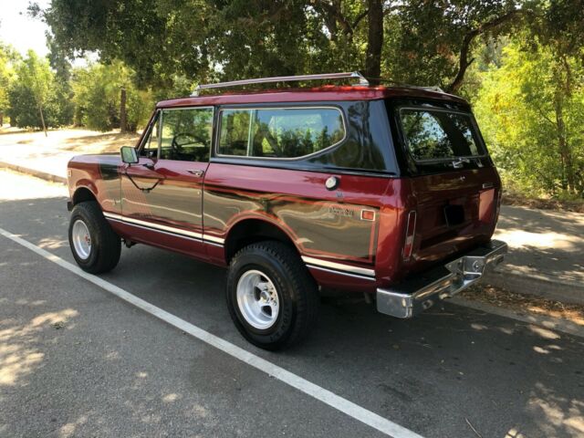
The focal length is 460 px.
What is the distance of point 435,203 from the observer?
10.4 feet

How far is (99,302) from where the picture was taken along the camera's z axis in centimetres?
459

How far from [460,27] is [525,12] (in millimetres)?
844

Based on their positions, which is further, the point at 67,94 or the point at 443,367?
the point at 67,94

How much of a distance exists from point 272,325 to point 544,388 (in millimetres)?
1958

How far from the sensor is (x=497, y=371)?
3373mm

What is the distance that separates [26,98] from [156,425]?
45.6 metres

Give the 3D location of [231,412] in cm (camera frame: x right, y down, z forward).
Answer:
(-38, 121, 286)

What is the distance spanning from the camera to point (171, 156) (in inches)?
175

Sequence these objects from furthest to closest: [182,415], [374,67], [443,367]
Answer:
[374,67] → [443,367] → [182,415]

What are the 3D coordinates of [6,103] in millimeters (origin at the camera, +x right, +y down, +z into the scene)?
(-25607, -10366, 41250)

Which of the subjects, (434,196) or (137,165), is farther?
(137,165)

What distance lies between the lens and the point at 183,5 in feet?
23.1

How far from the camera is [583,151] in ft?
43.9

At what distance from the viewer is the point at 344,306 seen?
4598 millimetres

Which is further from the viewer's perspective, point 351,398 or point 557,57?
point 557,57

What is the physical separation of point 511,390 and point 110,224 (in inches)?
166

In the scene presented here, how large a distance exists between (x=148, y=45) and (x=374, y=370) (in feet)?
25.9

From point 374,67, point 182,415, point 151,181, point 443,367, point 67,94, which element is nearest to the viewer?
point 182,415

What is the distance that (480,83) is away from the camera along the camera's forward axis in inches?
598

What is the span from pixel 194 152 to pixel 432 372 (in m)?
2.73

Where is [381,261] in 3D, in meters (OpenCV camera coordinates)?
(0.58, 0.27, 2.96)

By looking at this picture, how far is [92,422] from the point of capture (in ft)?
9.08
